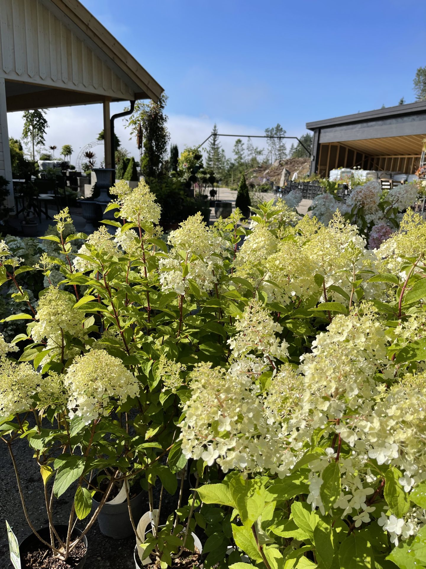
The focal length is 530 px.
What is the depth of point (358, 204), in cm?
253.3
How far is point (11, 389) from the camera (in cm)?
170.2
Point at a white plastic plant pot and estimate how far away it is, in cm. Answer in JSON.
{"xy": [120, 514], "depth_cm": 200.1}
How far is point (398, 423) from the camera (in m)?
1.48
